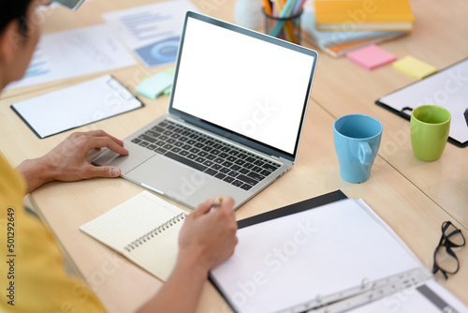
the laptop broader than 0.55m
No.

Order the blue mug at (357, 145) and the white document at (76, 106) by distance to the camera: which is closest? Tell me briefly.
The blue mug, I think.

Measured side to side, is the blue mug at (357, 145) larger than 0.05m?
Yes.

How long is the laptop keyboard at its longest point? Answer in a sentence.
It's about 0.24m long.

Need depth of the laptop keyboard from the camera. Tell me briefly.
Close to 1.59m.

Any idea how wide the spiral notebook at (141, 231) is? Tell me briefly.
Just about 0.15m.

